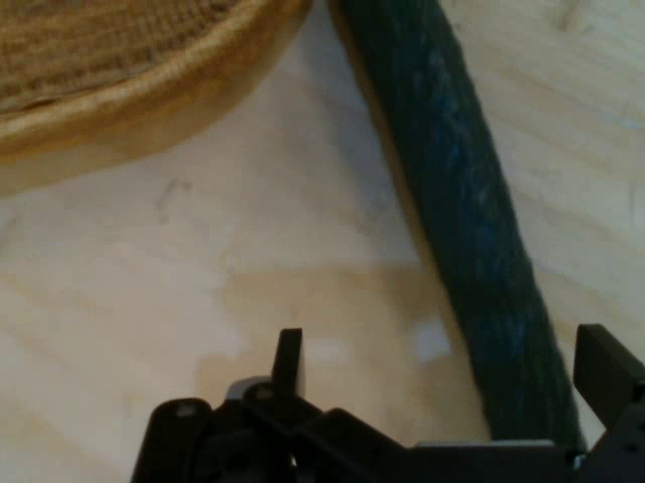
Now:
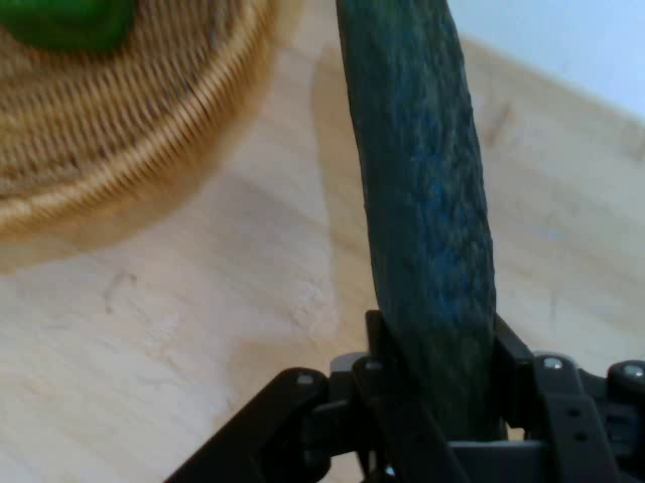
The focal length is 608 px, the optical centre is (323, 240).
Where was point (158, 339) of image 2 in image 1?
[218, 247]
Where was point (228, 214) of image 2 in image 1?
[282, 116]
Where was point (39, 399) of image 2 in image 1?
[99, 311]
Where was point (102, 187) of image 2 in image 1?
[154, 85]
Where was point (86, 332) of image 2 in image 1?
[142, 242]
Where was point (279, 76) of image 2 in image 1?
out of view
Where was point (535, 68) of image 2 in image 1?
out of view
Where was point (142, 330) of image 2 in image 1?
[200, 239]
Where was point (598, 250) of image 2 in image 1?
out of view
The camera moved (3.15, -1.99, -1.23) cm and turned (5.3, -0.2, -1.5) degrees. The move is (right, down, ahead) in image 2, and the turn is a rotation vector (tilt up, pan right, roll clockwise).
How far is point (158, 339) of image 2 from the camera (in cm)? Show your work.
Same point in image 1: (218, 247)
Lens distortion: small
Corrected for the turn = (218, 247) rotated by (-5.3, 0.2, 1.5) degrees = (219, 301)
Shift in x = 219 - 158 = 61 px
Pixels from centre = 219 - 323 = -104 px
Depth = (focal length * move right - pixels from centre * move ahead) / shift = (608 * 3.15 - (-104) * (-1.23)) / 61 = (1915.2 - 127.92) / 61 = 1787.28 / 61 = 29.3 cm
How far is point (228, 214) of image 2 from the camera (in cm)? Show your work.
Same point in image 1: (282, 116)
Lens distortion: small
Corrected for the turn = (282, 116) rotated by (-5.3, 0.2, 1.5) degrees = (287, 173)
Shift in x = 287 - 228 = 59 px
Pixels from centre = 287 - 323 = -36 px
Depth = (focal length * move right - pixels from centre * move ahead) / shift = (608 * 3.15 - (-36) * (-1.23)) / 59 = (1915.2 - 44.28) / 59 = 1870.92 / 59 = 31.7 cm
